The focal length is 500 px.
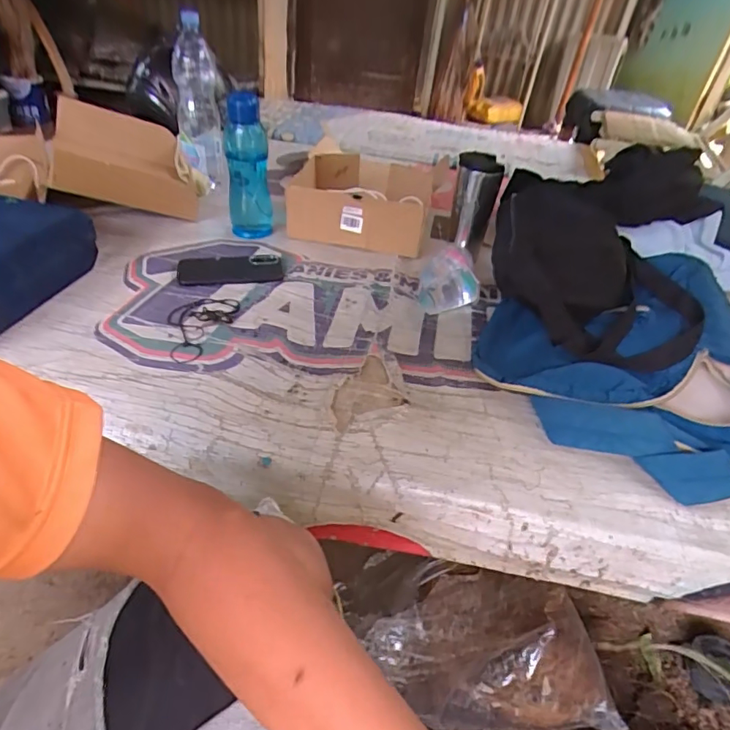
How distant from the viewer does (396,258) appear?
36.78 inches

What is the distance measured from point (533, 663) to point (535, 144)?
136.4 cm

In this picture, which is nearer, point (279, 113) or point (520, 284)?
point (520, 284)

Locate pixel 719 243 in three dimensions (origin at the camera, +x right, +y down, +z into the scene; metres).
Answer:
(0.699, -0.240, 0.993)

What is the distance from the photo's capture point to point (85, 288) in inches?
29.42

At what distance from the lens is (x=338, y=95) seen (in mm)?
2606

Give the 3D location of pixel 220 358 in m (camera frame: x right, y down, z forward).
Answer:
(-0.186, -0.008, 0.649)

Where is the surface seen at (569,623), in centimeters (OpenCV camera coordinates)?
(27.0, 34.2, 66.6)

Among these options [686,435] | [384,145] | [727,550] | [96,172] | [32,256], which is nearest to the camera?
[727,550]

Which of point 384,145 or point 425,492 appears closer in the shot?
point 425,492

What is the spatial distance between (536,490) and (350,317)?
1.215 feet

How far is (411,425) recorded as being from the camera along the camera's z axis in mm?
608

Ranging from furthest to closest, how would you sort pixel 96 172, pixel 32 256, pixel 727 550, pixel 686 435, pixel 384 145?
pixel 384 145
pixel 96 172
pixel 32 256
pixel 686 435
pixel 727 550

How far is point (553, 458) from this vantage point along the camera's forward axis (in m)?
0.59

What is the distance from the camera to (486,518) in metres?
0.54

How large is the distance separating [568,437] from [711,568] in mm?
186

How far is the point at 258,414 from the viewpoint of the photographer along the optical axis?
606mm

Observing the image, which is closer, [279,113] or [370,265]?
[370,265]

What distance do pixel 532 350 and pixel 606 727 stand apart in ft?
1.63

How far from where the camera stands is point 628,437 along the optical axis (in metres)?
0.58

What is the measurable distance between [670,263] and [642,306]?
0.501 ft

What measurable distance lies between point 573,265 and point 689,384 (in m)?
0.22

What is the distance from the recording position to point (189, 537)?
0.29 meters
